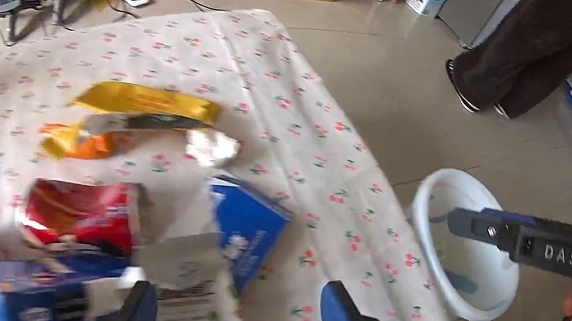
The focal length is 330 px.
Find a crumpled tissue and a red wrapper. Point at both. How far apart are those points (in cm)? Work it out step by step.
Crumpled tissue: pixel (211, 146), depth ≈ 25.3 cm
Red wrapper: pixel (81, 212), depth ≈ 18.8 cm
Offset in the image plane ≈ 9.2 cm
Depth offset = 25.3 − 18.8 = 6.5 cm
Straight-line distance = √(offset in the image plane² + depth offset²) = √(9.2² + 6.5²) = 11.3 cm
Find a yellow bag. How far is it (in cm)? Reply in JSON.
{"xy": [150, 100], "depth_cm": 26.3}
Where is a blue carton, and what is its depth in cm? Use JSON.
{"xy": [251, 228], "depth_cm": 22.5}
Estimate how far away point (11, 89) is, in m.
0.266
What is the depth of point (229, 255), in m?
0.213
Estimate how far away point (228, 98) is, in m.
0.296
